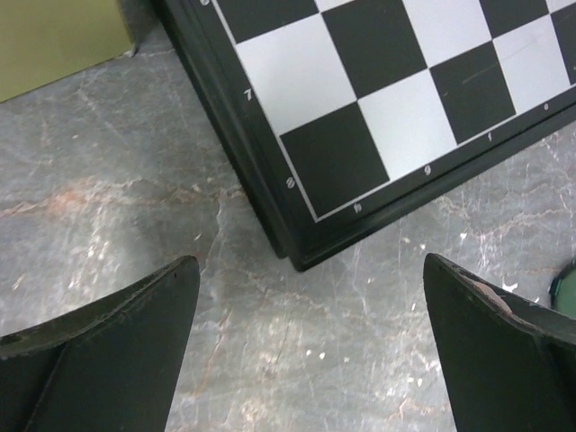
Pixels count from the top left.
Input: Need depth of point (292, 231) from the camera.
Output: 147 millimeters
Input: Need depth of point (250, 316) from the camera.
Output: 185 millimeters
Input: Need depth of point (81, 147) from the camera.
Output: 165 millimeters
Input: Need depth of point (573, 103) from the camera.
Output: 178 millimeters
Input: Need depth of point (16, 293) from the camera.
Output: 163 millimeters
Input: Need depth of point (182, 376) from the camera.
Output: 179 millimeters
